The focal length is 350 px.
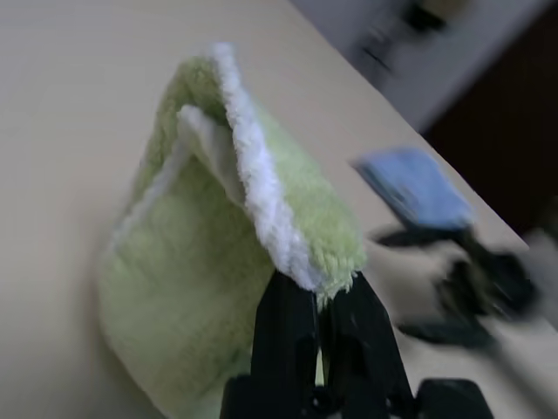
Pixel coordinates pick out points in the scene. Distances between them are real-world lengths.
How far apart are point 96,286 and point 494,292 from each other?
0.943 feet

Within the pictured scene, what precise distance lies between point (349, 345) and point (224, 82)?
8.9 cm

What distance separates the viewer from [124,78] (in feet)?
1.236

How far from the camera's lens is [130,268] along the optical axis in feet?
0.478

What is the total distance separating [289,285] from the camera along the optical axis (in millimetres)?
89

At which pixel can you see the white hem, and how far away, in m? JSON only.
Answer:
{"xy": [262, 200], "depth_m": 0.094}

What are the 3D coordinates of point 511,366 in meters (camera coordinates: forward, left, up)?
(0.391, -0.264, -0.173)

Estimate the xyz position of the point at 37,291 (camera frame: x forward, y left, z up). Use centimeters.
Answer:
(20.2, 14.5, -4.5)

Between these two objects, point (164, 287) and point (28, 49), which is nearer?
point (164, 287)

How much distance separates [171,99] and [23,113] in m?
0.230

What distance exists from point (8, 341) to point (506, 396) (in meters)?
0.434

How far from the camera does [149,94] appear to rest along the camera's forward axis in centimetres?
37.9

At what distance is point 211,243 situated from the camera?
0.429 feet

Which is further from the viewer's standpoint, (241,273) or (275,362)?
(241,273)

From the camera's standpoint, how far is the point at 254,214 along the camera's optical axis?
9.4 cm

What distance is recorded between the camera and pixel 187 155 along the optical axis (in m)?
0.131

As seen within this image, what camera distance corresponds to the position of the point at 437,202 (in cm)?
48.6

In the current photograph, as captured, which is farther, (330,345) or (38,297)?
(38,297)
